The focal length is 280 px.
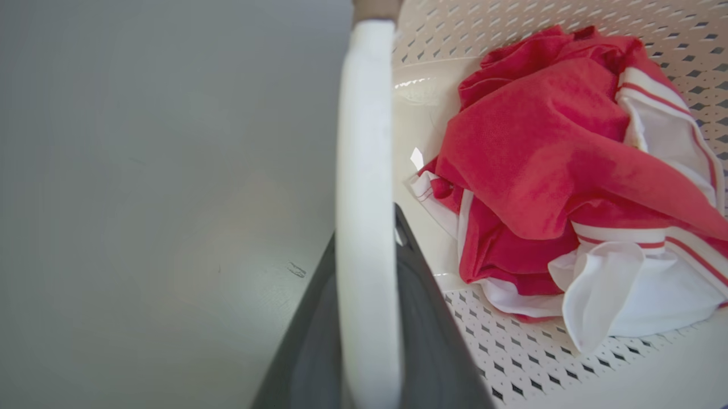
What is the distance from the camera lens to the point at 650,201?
144mm

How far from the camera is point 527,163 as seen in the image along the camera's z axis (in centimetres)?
14.4

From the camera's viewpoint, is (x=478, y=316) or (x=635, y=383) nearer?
(x=635, y=383)

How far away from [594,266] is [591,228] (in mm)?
31

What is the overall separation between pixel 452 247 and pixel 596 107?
4.76 inches

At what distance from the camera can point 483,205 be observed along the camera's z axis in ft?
0.58

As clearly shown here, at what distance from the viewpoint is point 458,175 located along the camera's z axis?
0.567ft

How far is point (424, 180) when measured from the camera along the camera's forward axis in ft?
0.65

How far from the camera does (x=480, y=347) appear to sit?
0.520 feet

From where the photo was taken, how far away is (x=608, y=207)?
156 millimetres

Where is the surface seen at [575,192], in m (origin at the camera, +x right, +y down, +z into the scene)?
(0.123, -0.002, 0.157)

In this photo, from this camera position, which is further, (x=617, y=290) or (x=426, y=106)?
(x=426, y=106)

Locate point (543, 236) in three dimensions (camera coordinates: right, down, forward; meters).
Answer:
(0.103, 0.024, 0.156)

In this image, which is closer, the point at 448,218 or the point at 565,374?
the point at 565,374

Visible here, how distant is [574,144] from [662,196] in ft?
0.19

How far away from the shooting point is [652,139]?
15.4cm

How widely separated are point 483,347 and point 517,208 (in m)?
0.08

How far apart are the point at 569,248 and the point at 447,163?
94 millimetres

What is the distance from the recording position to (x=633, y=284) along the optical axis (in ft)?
0.42

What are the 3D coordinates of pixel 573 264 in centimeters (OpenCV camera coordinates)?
(12.5, 4.1, 16.1)

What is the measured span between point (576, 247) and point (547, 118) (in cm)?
8.9
